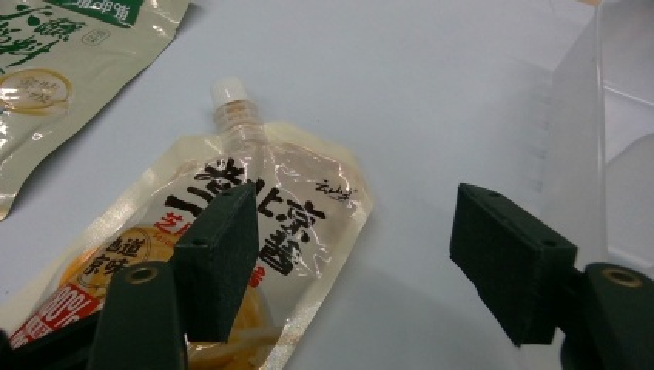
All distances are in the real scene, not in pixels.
Straight-line distance, pixel column 392, row 272 to pixel column 338, row 23: 18.0 centimeters.
Pixel column 167, row 159 lies at a distance from pixel column 82, row 40 of about 9.6 centimeters.
Pixel column 469, row 26 sits 25.7 centimeters from the camera.
Pixel column 392, row 272 is at a depth of 14.3 centimeters.
Between pixel column 57, row 148 and pixel column 181, row 121, the distance is 5.5 centimeters.
Pixel column 167, row 159 is at a depth of 15.8 centimeters.
